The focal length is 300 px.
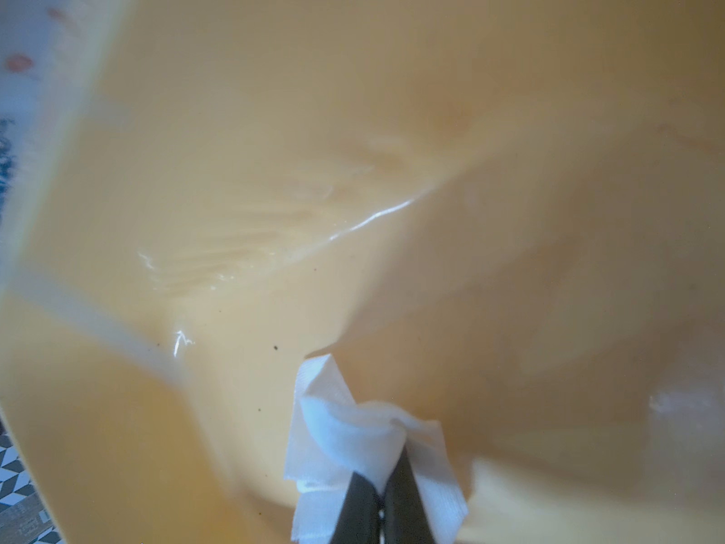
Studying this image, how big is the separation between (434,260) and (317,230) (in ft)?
0.12

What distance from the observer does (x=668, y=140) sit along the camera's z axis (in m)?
0.05

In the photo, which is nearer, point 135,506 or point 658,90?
point 658,90

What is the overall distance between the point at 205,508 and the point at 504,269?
19.3cm

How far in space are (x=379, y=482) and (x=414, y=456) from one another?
16mm

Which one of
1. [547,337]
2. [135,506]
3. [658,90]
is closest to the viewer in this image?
[658,90]

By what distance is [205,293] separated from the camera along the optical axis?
137 mm

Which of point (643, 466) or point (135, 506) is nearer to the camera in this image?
point (643, 466)

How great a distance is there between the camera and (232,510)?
0.547ft

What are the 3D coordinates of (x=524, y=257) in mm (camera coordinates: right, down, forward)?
(37, -3, 69)

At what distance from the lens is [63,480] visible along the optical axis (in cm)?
13.7

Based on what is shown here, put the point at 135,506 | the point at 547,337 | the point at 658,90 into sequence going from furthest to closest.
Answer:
1. the point at 135,506
2. the point at 547,337
3. the point at 658,90

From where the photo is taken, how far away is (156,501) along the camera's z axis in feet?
0.50

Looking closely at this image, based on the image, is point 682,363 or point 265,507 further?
point 265,507

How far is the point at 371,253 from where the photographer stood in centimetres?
8.9

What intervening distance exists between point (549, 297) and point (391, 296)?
3.9 centimetres

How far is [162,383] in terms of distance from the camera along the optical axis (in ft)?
0.55

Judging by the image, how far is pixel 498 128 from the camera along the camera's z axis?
2.47 inches

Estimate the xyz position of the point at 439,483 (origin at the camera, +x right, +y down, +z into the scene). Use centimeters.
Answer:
(2.2, 5.7, 8.6)

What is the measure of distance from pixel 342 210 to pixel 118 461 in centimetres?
17.0

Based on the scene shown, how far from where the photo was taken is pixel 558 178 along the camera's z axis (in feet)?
0.20

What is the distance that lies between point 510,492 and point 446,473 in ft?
0.07

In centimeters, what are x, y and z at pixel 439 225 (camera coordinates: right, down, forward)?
(2.0, -1.1, 7.7)
